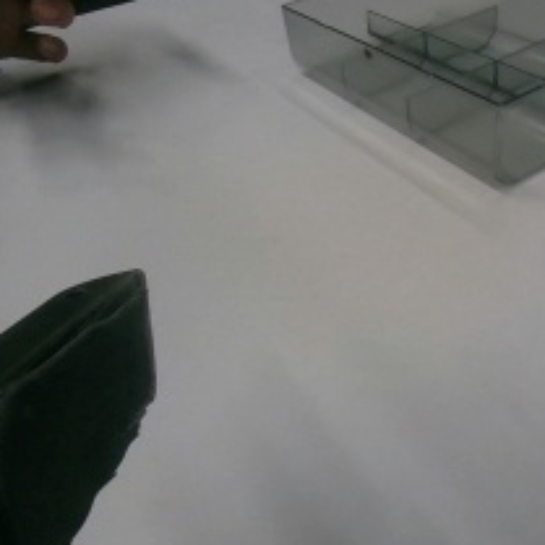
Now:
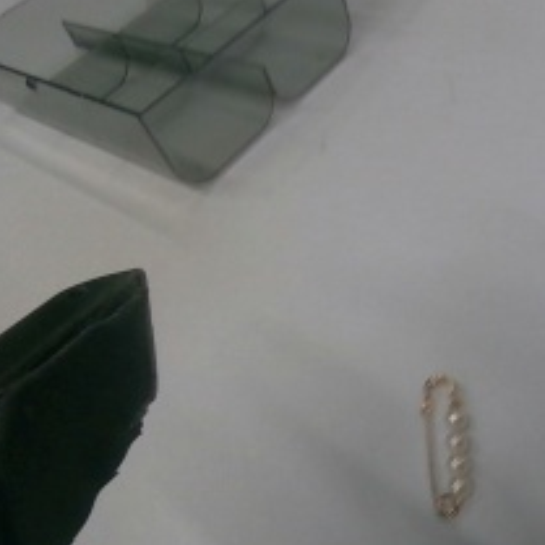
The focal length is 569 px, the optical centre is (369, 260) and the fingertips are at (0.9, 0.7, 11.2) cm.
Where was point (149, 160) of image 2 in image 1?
[457, 149]
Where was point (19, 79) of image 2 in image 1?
[356, 46]
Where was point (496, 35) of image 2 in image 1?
out of view
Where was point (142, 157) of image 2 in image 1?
[446, 145]
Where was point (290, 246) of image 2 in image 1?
out of view
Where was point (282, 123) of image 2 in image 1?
out of view
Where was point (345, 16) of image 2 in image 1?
out of view
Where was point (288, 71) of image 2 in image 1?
out of view
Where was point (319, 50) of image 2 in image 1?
out of view
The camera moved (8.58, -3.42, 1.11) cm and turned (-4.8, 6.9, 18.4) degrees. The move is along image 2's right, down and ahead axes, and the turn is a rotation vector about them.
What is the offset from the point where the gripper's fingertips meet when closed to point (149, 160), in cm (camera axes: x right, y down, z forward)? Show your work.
Same point in image 1: (457, 149)
Lens distortion: small
Without the rotation = (457, 149) rotated by (4.8, -6.9, -18.4) degrees = (342, 89)
Shift in x = 342 − 149 = 193 px
Pixels from centre = 342 − 369 = -27 px
Depth = (focal length × move right − pixels from centre × move ahead) / shift = (569 × 8.58 − (-27) × 1.11) / 193 = (4882.02 − (-29.97)) / 193 = 4911.99 / 193 = 25.5 cm
Right of the camera = (x − centre x) × depth / focal length = (149 − 369) × 25.5 / 569 = -9.9 cm
Down from the camera = (y − centre y) × depth / focal length = (160 − 260) × 25.5 / 569 = -4.5 cm
From the fingertips = (right, down, depth) − fingertips = (-9.9, -4.5, 25.5) − (0.9, 0.7, 11.2) = (-10.8, -5.2, 14.3) cm
Would closing now pinch that exact spot? no
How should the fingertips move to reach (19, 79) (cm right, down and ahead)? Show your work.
Same point in image 1: (356, 46)
Lens distortion: small
Without the rotation = (356, 46) rotated by (4.8, -6.9, -18.4) degrees = (208, 13)
Shift in x = 208 − 19 = 189 px
Pixels from centre = 208 − 369 = -161 px
Depth = (focal length × move right − pixels from centre × move ahead) / shift = (569 × 8.58 − (-161) × 1.11) / 189 = (4882.02 − (-178.71)) / 189 = 5060.73 / 189 = 26.8 cm
Right of the camera ≈ -16.7 cm
Down from the camera ≈ -8.6 cm
From the fingertips = (right, down, depth) − fingertips = (-16.7, -8.6, 26.8) − (0.9, 0.7, 11.2) = (-17.6, -9.3, 15.6) cm
Would closing now pinch that exact spot? no
